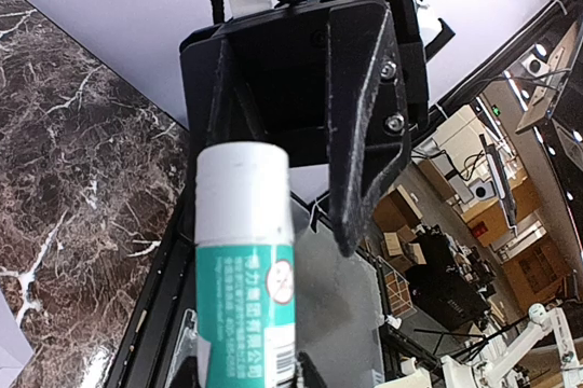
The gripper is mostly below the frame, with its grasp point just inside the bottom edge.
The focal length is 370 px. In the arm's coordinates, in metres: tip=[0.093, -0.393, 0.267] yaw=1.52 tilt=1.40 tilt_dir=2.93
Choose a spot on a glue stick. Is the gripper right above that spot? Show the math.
Glue stick: pixel (243, 231)
Spot straight below the gripper: below the image
Gap right in the image: about -0.029 m
Gap up in the image: about 0.015 m
Image right, in the arm's axes = (cos(yaw), sin(yaw)) = (cos(1.52), sin(1.52)) = (0.051, 0.999)
Image up, in the arm's axes = (-sin(yaw), cos(yaw)) = (-0.999, 0.051)
Move = gap right * image right + gap up * image up = -0.029 * (0.051, 0.999) + 0.015 * (-0.999, 0.051) = (-0.016, -0.028) m
Goal = tip + move = (0.093, -0.393) + (-0.016, -0.028) = (0.077, -0.421) m
Distance to move = sqrt((-0.016)^2 + (-0.028)^2) = 0.032 m
Lined up (within 0.02 m)? 0.032 >= 0.02, so no
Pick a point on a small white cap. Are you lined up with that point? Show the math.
Small white cap: pixel (243, 189)
Spot straight below the gripper: below the image
Gap right in the image: about -0.032 m
Gap up in the image: about 0.021 m
Image right, in the arm's axes = (cos(yaw), sin(yaw)) = (cos(1.52), sin(1.52)) = (0.051, 0.999)
Image up, in the arm's axes = (-sin(yaw), cos(yaw)) = (-0.999, 0.051)
Move = gap right * image right + gap up * image up = -0.032 * (0.051, 0.999) + 0.021 * (-0.999, 0.051) = (-0.023, -0.031) m
Goal = tip + move = (0.093, -0.393) + (-0.023, -0.031) = (0.070, -0.424) m
Distance to move = sqrt((-0.023)^2 + (-0.031)^2) = 0.039 m
Lined up (within 0.02 m)? 0.039 >= 0.02, so no
